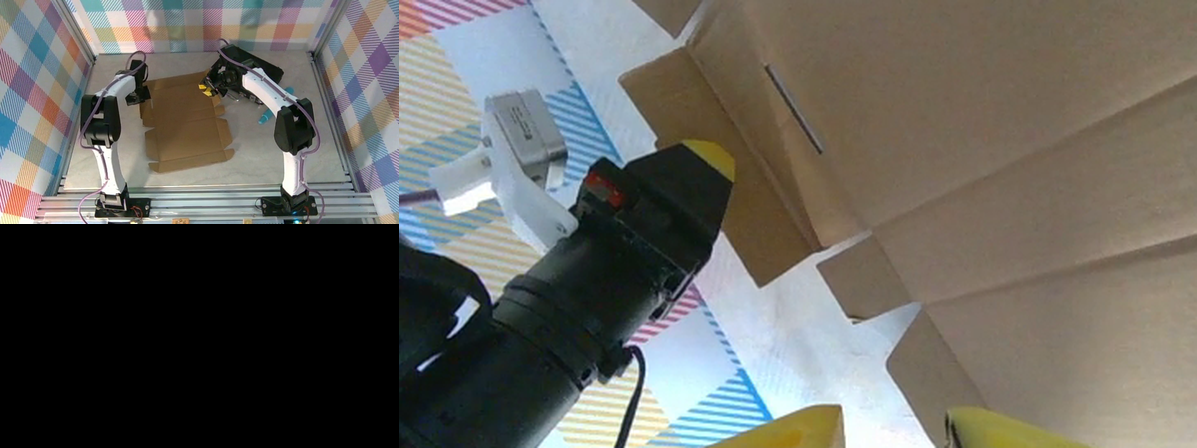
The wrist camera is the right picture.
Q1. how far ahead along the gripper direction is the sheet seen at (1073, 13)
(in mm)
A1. About 156 mm.

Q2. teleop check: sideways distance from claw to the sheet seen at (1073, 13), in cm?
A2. Right by 6.2 cm.

